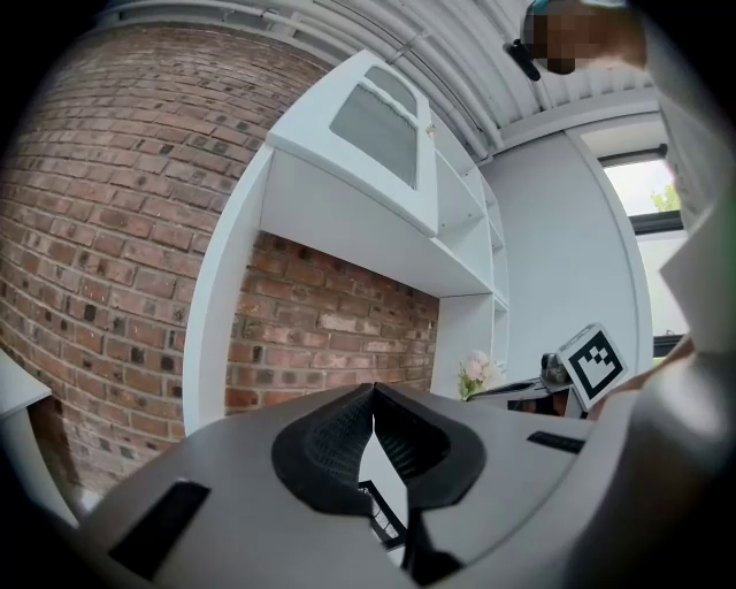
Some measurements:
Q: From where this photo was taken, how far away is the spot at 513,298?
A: ~97 centimetres.
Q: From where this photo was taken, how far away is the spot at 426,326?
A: ~80 centimetres.
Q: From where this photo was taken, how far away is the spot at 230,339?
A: ~35 centimetres.
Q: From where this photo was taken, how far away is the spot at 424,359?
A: ~78 centimetres.
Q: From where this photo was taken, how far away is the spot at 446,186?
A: ~52 centimetres.
